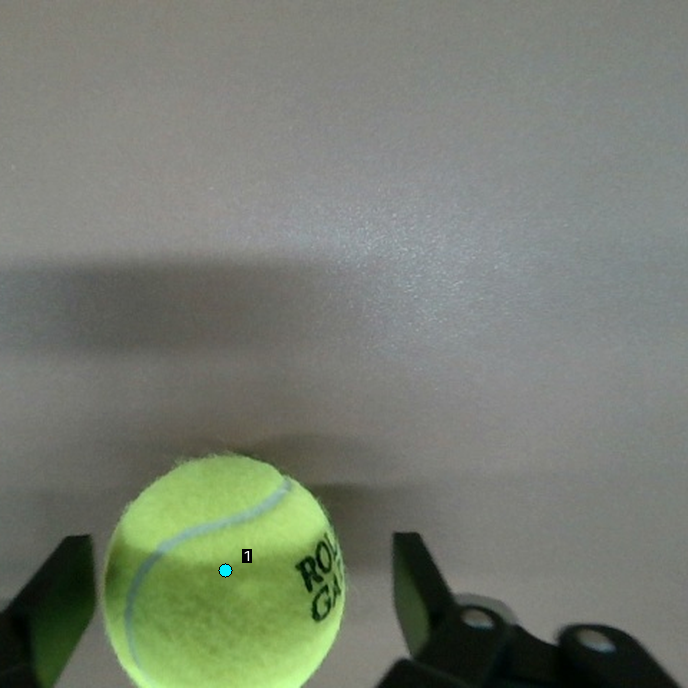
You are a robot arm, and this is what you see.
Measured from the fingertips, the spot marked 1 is 1 inch away.
